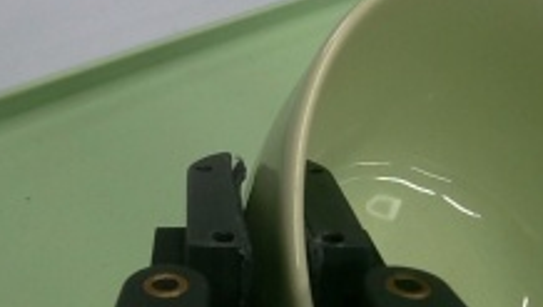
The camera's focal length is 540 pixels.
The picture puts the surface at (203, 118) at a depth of 8.6 in.
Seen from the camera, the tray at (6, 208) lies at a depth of 6.5 in.
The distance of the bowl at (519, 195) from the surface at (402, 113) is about 1.9 in.
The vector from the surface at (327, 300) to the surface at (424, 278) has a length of 0.5 in.
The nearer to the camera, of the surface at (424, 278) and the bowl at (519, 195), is the surface at (424, 278).
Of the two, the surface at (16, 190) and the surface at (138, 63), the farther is the surface at (138, 63).
